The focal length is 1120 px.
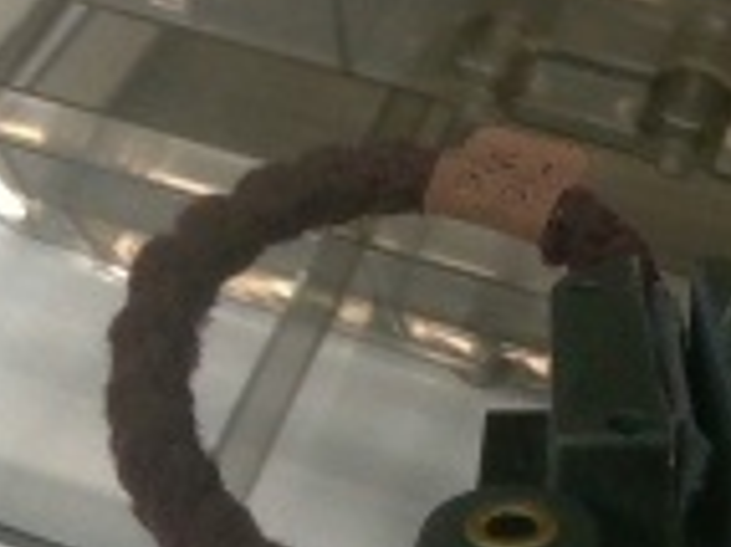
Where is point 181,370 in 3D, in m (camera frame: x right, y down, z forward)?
(-0.014, 0.008, 0.094)

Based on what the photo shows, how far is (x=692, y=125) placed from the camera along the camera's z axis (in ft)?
0.42

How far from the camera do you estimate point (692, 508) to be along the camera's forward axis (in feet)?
0.28

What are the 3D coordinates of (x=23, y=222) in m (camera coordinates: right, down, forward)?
(-0.067, -0.010, 0.238)

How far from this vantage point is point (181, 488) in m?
0.09

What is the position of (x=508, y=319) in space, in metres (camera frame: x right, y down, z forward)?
(0.028, 0.009, 0.215)

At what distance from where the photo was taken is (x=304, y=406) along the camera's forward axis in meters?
0.21

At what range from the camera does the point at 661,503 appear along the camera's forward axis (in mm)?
76

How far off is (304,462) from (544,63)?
9.6cm

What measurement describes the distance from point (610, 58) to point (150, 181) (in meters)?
0.12

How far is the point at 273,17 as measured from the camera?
15.7 centimetres

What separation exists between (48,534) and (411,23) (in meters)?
0.11

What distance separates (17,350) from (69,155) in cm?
3.9

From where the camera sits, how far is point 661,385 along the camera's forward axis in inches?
3.27

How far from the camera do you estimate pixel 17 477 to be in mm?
208

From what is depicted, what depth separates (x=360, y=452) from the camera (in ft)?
0.67
